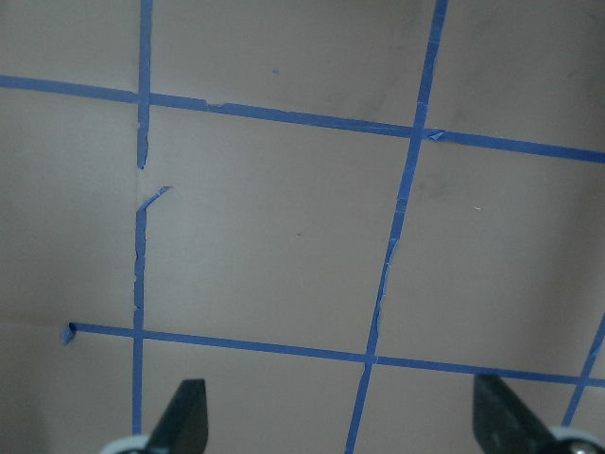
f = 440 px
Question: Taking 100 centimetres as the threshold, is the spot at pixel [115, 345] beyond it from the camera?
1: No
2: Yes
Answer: 1

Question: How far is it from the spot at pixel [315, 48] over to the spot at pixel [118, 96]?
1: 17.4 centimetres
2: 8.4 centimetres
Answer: 1

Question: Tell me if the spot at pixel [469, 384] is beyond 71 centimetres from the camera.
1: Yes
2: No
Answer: 2

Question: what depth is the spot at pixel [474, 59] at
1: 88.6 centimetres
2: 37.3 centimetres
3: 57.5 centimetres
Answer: 2

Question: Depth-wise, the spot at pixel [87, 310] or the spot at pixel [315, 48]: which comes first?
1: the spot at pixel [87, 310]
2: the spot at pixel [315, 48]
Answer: 2

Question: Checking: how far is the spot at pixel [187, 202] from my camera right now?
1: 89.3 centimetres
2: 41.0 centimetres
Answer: 2

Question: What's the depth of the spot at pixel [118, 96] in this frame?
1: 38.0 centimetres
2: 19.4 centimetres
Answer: 1

